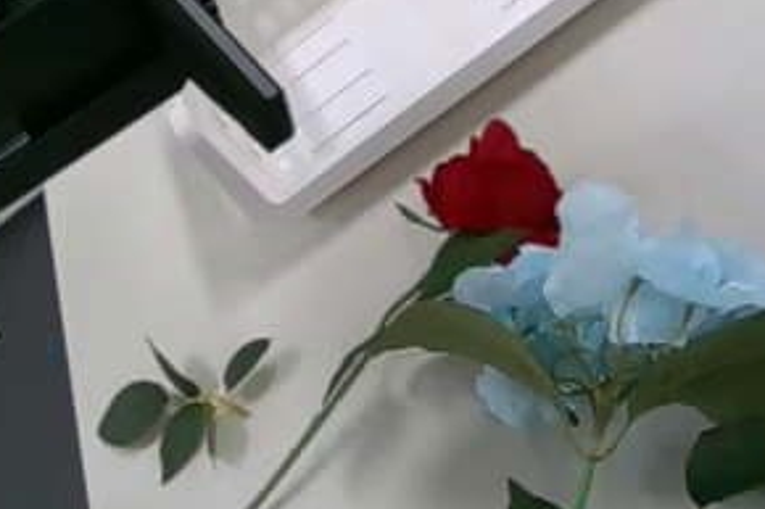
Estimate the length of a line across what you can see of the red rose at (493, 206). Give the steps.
Actual size ≈ 5.9 cm
Edges: (466, 230), (544, 164)
Apparent size = sqrt((544 - 466)^2 + (230 - 164)^2) = 102 px
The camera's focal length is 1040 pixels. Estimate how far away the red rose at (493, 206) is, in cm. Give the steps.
Distance from the camera = focal length * actual size / apparent size = 1040 * 5.9 / 102 = 60.2 cm
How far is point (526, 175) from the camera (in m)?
0.596
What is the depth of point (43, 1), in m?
0.287
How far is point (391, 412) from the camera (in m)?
0.609
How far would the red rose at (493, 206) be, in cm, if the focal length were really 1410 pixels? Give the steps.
Distance from the camera = focal length * actual size / apparent size = 1410 * 5.9 / 102 = 81.6 cm
